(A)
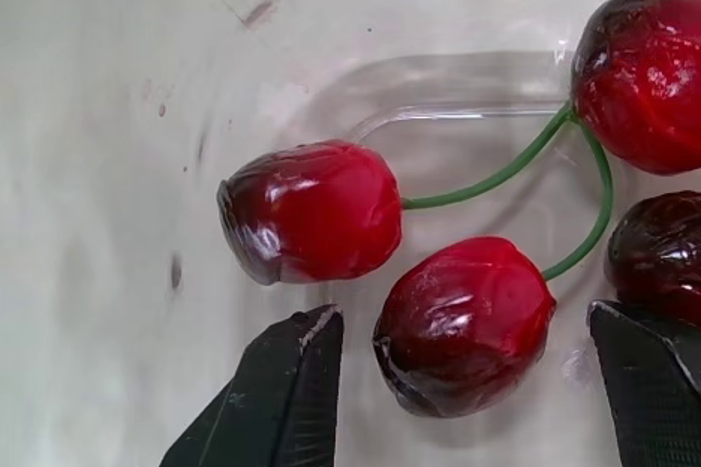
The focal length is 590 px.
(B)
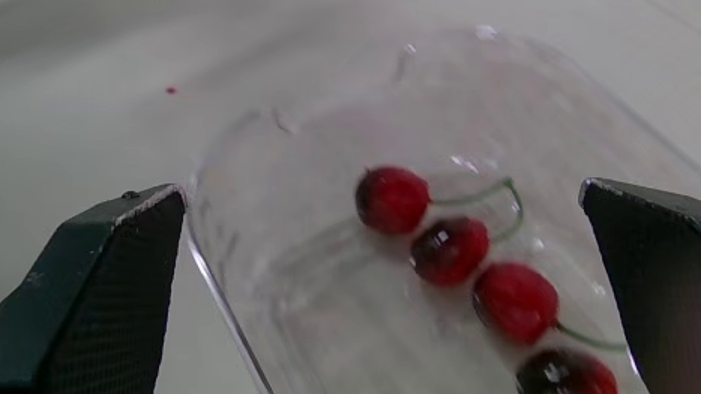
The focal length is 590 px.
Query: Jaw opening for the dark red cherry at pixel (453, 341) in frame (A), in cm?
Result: about 2.9 cm
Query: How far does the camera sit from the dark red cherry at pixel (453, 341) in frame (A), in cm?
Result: about 8.8 cm
